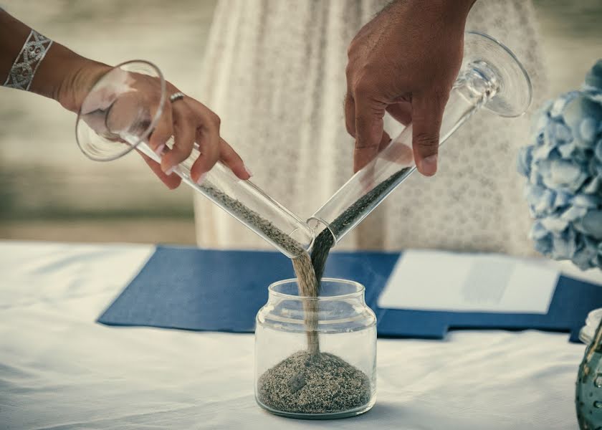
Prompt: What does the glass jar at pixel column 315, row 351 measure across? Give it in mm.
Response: 92

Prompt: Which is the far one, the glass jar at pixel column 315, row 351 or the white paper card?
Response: white paper card

